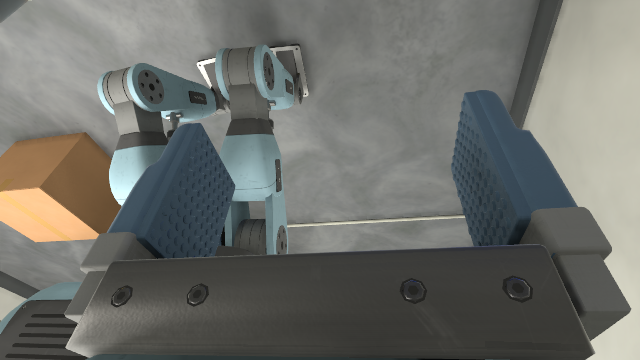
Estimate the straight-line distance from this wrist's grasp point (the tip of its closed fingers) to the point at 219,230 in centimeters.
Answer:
5.6

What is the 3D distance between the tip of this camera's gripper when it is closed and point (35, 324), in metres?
0.67

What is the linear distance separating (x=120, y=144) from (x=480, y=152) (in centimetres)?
96.8

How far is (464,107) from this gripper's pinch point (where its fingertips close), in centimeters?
5.0

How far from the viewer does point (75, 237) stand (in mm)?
1754

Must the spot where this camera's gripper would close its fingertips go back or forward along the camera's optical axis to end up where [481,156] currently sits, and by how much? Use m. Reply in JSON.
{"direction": "back", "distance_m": 0.034}

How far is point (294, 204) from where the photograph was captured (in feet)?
6.63

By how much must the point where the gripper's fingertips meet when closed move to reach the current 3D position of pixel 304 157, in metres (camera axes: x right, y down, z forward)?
(-0.086, -0.104, 1.574)

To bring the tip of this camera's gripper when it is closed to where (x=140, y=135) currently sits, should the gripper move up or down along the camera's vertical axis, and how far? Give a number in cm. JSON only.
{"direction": "up", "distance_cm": 10.5}

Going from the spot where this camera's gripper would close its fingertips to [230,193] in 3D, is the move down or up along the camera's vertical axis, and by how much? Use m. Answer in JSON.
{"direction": "down", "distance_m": 0.019}

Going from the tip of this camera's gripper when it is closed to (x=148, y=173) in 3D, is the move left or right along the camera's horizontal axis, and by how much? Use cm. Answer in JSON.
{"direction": "left", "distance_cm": 6.1}

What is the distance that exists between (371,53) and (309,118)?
0.41 metres

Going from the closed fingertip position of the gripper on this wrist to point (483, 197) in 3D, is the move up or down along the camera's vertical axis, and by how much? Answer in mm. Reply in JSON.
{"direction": "down", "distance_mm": 19}

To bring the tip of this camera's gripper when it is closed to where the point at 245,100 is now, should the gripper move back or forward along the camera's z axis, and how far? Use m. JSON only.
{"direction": "forward", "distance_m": 0.670}

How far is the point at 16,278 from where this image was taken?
332.9 cm

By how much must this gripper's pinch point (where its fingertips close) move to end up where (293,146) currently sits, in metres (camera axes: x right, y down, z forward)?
(-0.139, -0.156, 1.521)

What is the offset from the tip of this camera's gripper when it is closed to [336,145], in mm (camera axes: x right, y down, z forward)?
(78, -159, 1494)

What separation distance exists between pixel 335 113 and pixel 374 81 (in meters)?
0.23

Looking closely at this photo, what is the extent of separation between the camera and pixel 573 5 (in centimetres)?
91.5

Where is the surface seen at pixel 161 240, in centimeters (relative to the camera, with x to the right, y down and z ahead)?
(-4.7, 1.8, 9.6)
